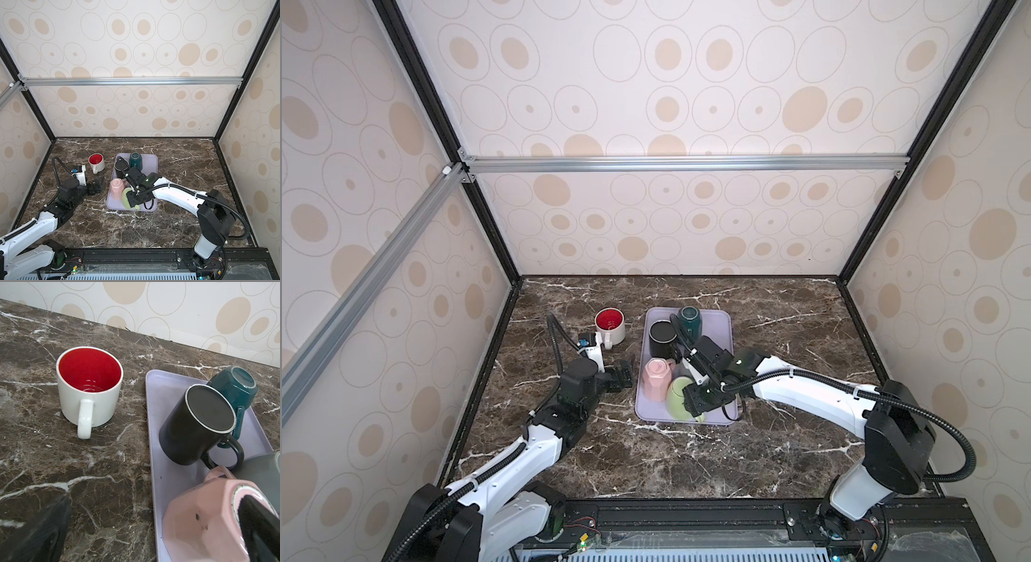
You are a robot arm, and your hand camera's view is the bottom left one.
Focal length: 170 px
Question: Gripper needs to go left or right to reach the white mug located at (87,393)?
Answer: Should be left.

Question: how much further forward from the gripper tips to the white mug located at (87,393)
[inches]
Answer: Approx. 5.1 in.

